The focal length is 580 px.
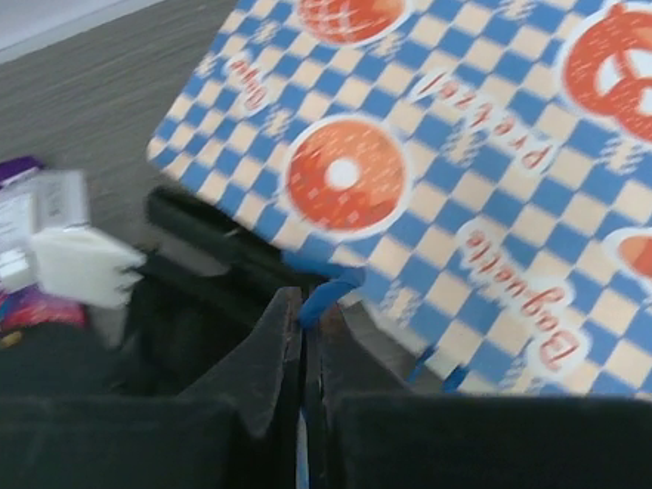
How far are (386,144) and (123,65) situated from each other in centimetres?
31.2

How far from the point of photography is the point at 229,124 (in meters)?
0.251

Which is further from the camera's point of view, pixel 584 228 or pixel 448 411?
pixel 584 228

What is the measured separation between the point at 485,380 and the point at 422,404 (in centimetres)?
16.9

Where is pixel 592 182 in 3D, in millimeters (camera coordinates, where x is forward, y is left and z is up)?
(202, -92, 22)

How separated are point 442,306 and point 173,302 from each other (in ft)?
0.427

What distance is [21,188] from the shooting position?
1.389 feet

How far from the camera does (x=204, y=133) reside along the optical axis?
0.252 meters

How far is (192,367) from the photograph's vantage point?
0.827 ft

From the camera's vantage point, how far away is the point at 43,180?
287 millimetres

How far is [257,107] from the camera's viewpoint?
0.820ft

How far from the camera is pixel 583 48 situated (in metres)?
0.216

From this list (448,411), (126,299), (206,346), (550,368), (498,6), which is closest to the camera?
(448,411)

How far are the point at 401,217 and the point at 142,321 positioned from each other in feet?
0.434

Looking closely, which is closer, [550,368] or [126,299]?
[550,368]

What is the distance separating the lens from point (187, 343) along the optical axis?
0.846ft

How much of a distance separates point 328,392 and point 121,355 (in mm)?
116

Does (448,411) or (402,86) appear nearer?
(448,411)

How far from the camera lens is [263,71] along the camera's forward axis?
0.252 meters

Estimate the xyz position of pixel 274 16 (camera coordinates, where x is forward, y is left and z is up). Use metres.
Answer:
(0.254, 0.023, 0.101)

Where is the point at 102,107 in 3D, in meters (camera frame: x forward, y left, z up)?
(0.452, 0.177, 0.109)

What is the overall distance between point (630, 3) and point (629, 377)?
13.7 cm

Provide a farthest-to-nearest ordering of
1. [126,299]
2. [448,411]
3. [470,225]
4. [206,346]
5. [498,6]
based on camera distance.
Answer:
[126,299] → [206,346] → [498,6] → [470,225] → [448,411]
